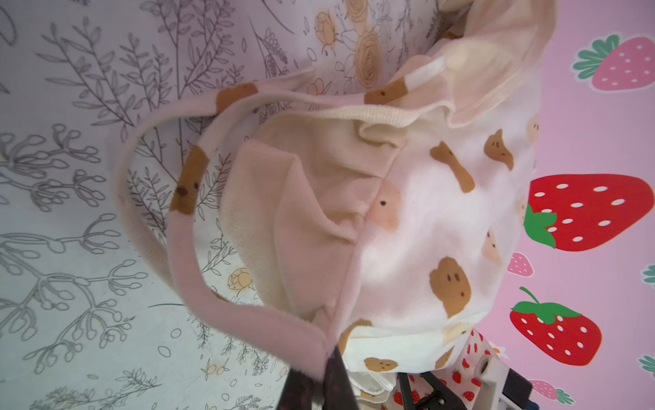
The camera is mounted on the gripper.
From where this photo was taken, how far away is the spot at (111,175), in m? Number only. 0.100
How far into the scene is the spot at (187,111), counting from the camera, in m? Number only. 0.111
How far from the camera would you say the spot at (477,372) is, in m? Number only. 0.252
